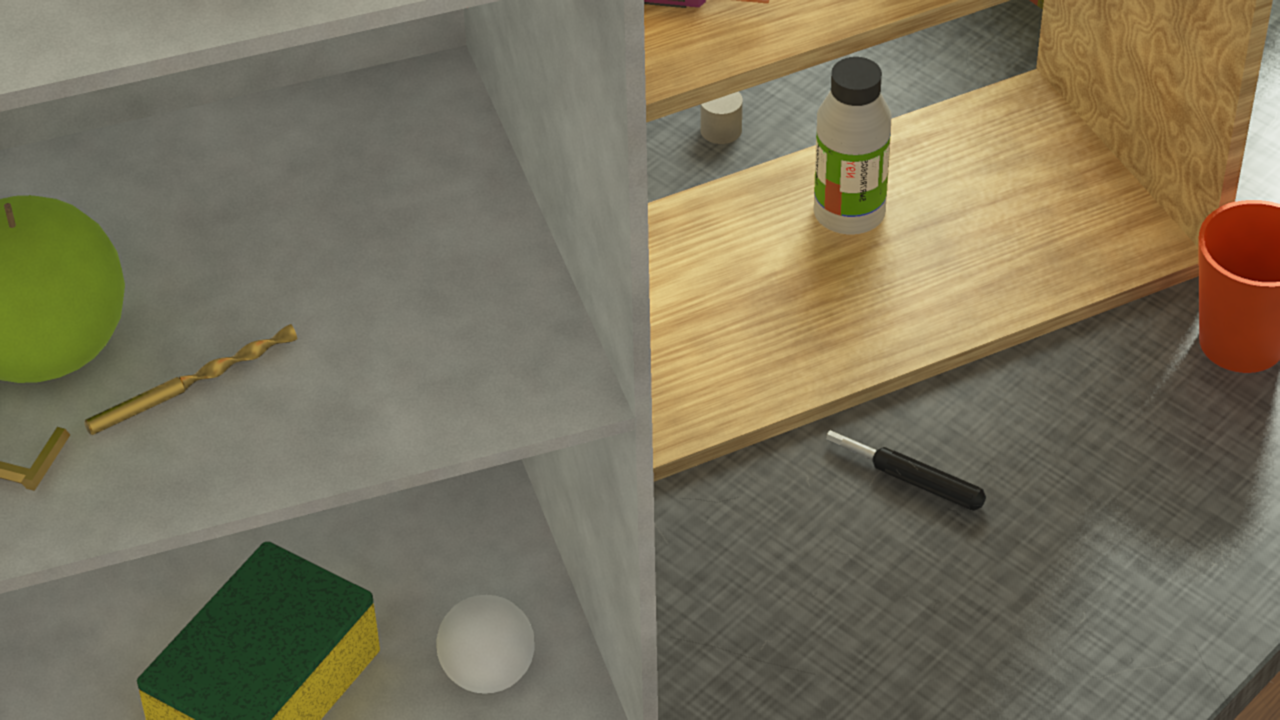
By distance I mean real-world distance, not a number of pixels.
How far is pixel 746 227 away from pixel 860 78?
0.427 ft

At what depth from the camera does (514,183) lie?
1142mm

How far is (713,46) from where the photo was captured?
1.438m

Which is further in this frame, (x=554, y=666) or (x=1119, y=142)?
(x=1119, y=142)

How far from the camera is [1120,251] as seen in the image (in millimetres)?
1723

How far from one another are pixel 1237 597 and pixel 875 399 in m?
0.244

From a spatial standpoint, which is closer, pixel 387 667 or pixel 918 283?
pixel 387 667

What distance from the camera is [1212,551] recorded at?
1.573 metres

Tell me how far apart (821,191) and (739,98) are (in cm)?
11.4

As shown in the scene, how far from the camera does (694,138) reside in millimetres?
1818

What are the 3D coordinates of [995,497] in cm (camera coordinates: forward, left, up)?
(160.3, -20.3, -7.8)

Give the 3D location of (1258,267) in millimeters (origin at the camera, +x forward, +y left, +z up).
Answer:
(1674, -368, 55)

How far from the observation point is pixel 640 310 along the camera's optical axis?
101.1 cm

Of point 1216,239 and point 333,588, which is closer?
point 333,588

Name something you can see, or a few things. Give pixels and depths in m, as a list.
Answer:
- screwdriver (916, 473): 1.599 m

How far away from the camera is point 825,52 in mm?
1441

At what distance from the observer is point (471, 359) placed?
3.524 feet

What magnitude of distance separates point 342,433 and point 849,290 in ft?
2.296
